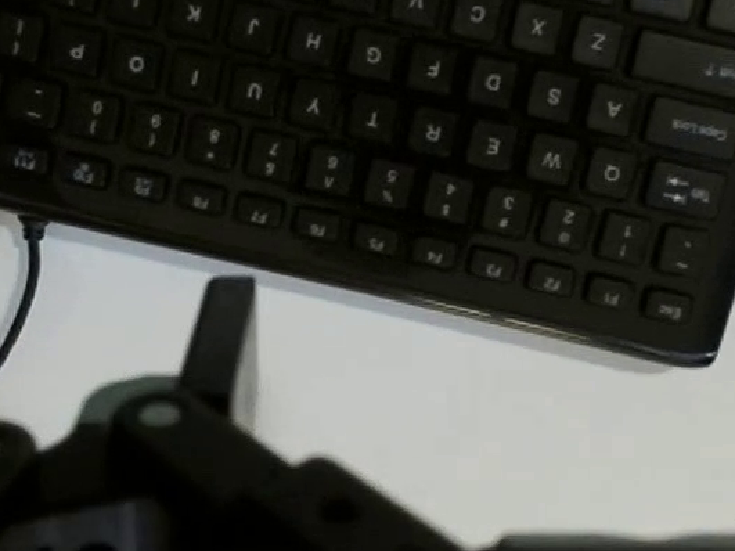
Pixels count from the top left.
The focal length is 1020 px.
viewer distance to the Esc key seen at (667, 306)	320 millimeters
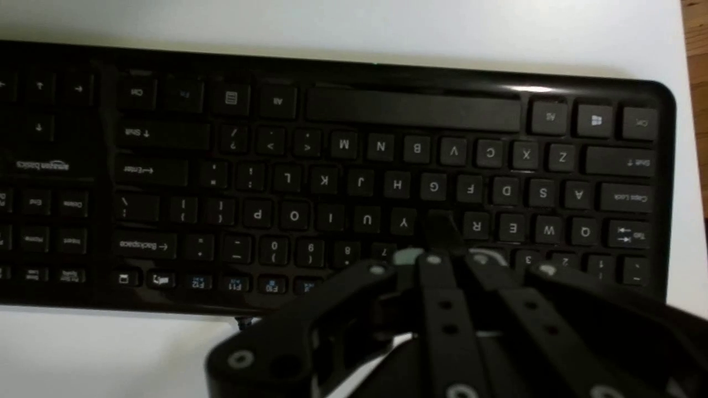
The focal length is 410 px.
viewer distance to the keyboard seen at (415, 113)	207 millimeters
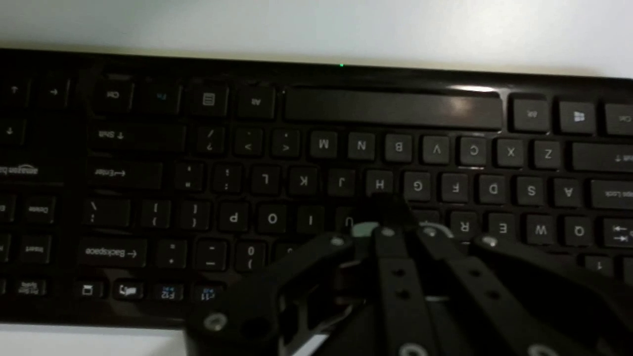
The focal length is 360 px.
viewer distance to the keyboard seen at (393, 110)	183 millimeters
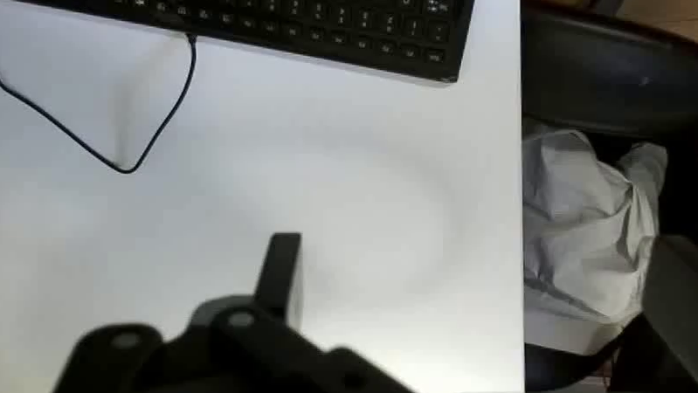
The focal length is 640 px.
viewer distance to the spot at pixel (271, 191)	588 millimeters
